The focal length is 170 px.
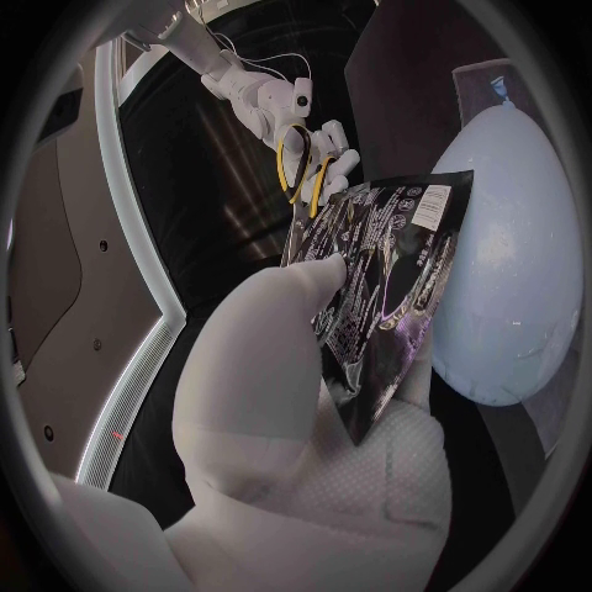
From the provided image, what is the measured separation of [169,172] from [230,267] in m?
0.797

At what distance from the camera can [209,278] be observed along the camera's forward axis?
129.0 cm

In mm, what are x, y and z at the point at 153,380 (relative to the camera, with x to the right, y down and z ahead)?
(-1125, 528, 967)

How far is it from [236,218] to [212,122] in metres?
0.582

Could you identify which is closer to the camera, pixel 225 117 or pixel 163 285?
pixel 225 117

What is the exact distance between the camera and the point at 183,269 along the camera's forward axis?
1271mm

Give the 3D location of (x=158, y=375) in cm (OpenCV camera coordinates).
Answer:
(-111.1, 50.8, 101.6)

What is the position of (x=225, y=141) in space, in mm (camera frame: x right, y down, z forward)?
(-474, -818, 864)

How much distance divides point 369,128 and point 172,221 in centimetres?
142.8

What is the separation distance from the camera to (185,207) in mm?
1048

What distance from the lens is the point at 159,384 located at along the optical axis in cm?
95.3

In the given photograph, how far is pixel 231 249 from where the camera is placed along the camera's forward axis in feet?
3.882

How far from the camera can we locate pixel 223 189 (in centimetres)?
100.3

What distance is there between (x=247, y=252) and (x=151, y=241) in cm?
93.4

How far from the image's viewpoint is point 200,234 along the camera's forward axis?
1.136m

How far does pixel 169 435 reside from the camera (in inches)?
25.29

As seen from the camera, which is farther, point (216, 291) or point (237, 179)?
point (216, 291)

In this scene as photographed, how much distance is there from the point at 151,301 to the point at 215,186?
3.005ft

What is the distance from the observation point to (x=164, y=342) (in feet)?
3.790

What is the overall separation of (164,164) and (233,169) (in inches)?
24.33
